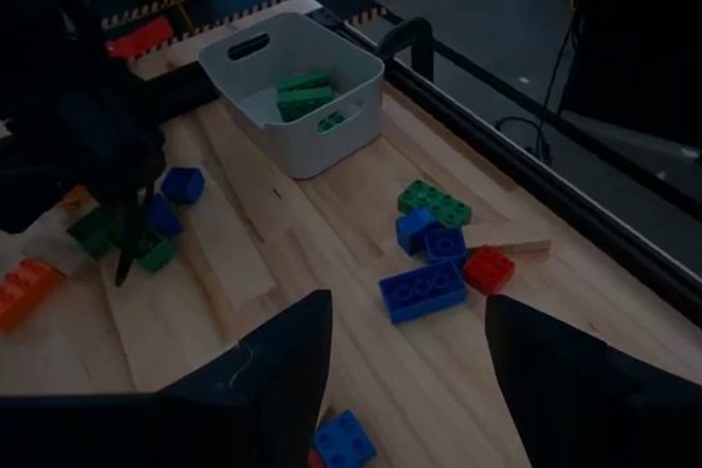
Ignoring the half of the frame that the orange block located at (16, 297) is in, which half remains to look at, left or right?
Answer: Right
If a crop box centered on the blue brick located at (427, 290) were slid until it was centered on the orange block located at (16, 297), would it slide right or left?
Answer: Left
